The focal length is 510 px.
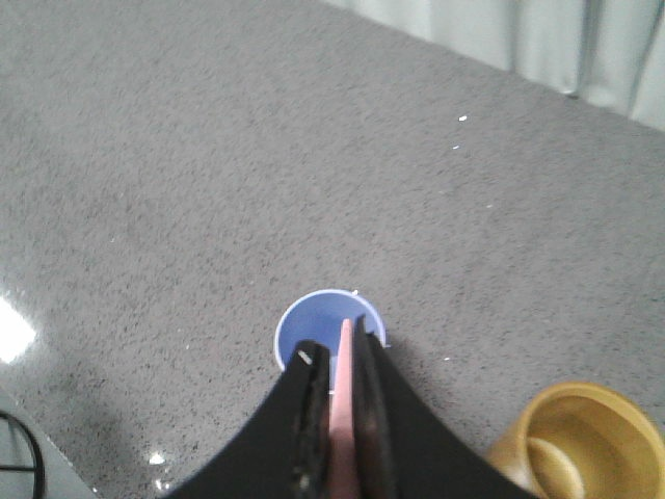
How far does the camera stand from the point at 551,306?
0.475 meters

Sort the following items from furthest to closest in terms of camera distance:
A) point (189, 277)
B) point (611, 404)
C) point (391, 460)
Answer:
point (189, 277), point (611, 404), point (391, 460)

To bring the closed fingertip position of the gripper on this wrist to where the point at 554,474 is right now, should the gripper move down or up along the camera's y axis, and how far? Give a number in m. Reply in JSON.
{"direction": "down", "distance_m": 0.146}

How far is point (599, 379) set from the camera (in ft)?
1.426

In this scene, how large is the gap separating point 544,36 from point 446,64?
12.5cm

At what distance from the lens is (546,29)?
0.575m

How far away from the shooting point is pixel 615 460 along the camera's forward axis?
0.329 meters

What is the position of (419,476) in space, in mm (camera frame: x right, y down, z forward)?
(11, 30, 65)

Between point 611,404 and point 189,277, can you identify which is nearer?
point 611,404

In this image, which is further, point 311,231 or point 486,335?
point 311,231

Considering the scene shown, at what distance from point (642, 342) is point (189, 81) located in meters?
0.601

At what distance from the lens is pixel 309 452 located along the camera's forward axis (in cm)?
7.2

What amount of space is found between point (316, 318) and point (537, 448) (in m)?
0.198

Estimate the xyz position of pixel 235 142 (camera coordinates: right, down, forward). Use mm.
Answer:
(-114, -115, 622)

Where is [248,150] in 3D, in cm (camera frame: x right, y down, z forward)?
(-9.6, -10.5, 61.4)

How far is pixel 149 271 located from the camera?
532mm

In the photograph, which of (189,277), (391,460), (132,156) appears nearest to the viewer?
(391,460)

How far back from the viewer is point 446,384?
444 millimetres

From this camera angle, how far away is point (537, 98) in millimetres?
621

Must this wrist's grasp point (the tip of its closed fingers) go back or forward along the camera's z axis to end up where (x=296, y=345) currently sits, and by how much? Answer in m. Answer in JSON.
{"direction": "forward", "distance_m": 0.273}

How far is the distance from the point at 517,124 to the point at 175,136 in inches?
16.26

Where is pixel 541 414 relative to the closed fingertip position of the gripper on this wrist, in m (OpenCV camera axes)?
(0.136, 0.084, 0.222)

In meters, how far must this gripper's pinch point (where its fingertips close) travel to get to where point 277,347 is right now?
0.253

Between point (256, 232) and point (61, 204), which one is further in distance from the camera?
point (61, 204)

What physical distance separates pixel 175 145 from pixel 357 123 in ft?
0.739

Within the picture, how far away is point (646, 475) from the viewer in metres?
0.292

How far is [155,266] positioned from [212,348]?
0.382 ft
